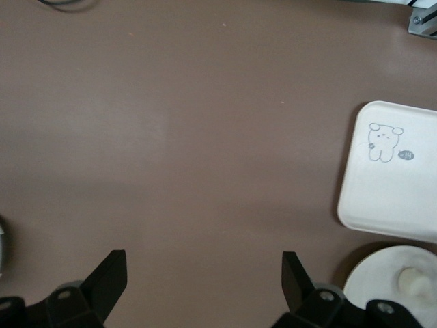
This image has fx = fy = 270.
Prompt: Report the distance the tray at 392,178 lies ahead of the fingertips along the gripper's heading. Give it in millimeters.
Response: 294

Prompt: left or right to line up w/ the tray at 392,178?
Response: right

Prompt: Estimate the left/right move needed to align the gripper with the plate at 373,283. Give it in millimeters. Count right as positive.
Response: 283

Prompt: how far is the tray at 392,178 off the gripper line vertically in the hand cam
Give it in millimeters. Use signs: + is down.
Response: -17

Prompt: Per the end effector's camera, does it need to go up or down to point at the plate at 373,283?
Response: down

Prompt: how far do I still have to push forward to be even with the plate at 373,283
Give it in millimeters.
Response: 291

